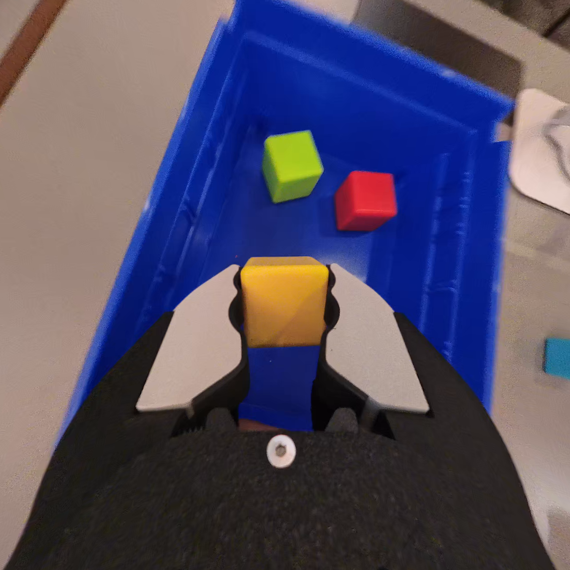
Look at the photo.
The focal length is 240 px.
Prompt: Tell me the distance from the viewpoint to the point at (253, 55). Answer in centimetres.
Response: 18.5

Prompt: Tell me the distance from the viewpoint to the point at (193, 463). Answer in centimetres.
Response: 4.7

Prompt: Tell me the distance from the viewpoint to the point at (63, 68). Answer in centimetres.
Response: 22.5

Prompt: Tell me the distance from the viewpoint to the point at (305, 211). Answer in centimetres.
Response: 24.5

